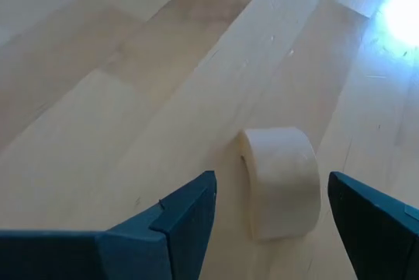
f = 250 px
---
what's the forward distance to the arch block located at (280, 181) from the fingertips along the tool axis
1.2 cm

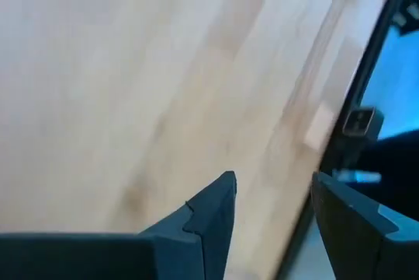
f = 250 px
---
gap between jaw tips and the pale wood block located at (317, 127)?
30.5 cm

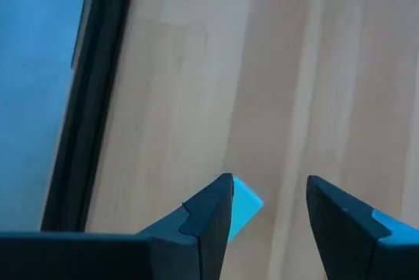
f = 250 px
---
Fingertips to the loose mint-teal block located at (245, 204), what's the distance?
8.6 cm

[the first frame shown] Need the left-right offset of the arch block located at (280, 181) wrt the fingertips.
right 0.6 cm

